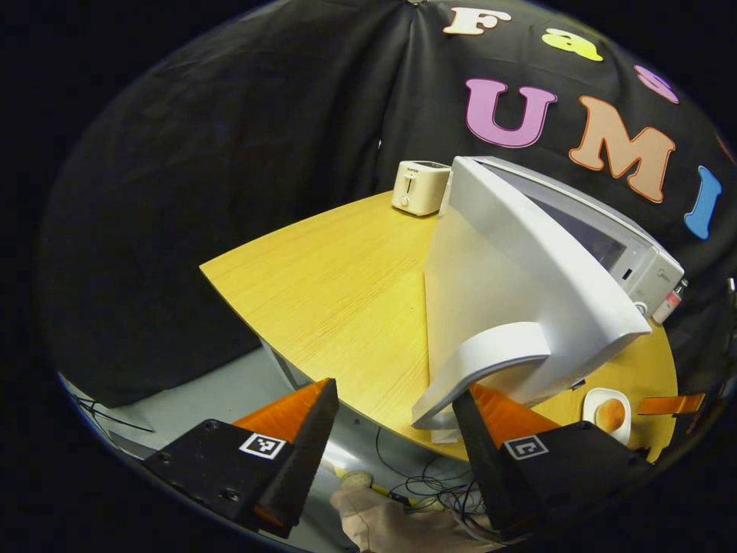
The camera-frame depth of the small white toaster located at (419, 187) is 619 mm.
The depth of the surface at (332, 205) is 936 mm.
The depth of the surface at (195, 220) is 514 mm.
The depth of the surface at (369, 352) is 297 mm.
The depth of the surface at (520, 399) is 96 mm.
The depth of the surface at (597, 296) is 63 mm.
